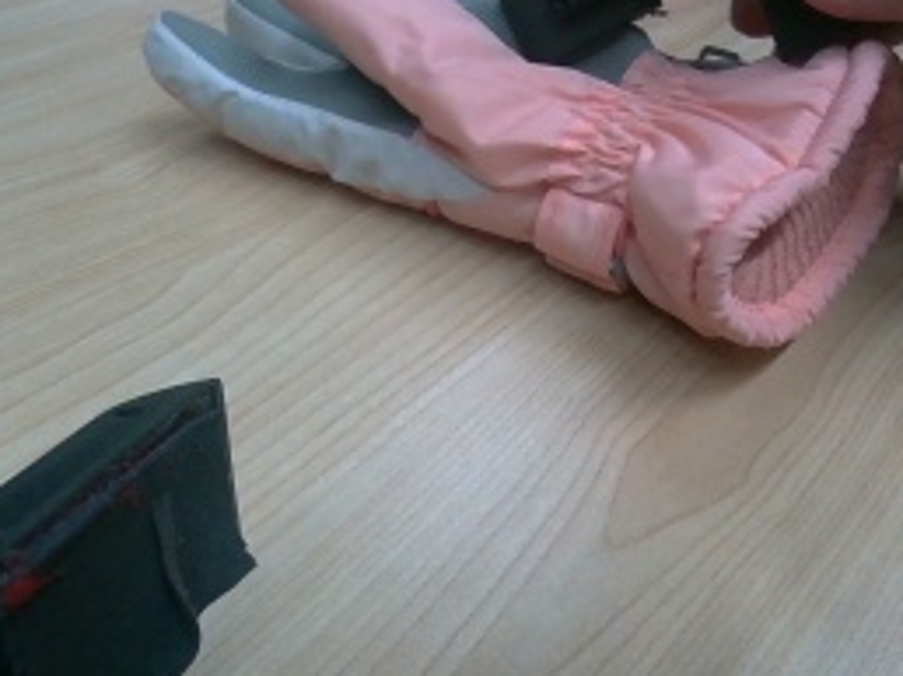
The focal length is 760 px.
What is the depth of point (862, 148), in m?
0.182
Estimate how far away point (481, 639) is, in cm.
13.2
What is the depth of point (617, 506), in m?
0.152
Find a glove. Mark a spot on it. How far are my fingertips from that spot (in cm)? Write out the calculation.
Where the fingertips would meet: pixel (589, 440), depth ≈ 11.4 cm
Glove: pixel (691, 183), depth ≈ 16.2 cm
Ahead = object depth - fingertip depth = 16.2 - 11.4 = 4.8 cm
Right of the fingertips ≈ 2.6 cm
Down from the fingertips ≈ -5.1 cm
Distance = sqrt(ahead^2 + right^2 + down^2) = sqrt(4.8^2 + 2.6^2 + (-5.1)^2) = 7.5 cm
